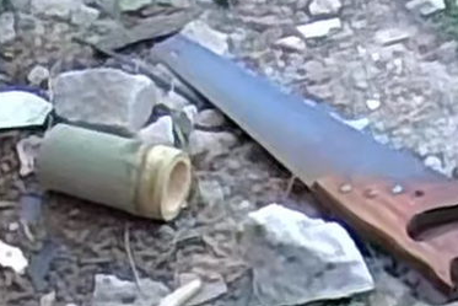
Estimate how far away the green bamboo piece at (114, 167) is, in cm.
95.2
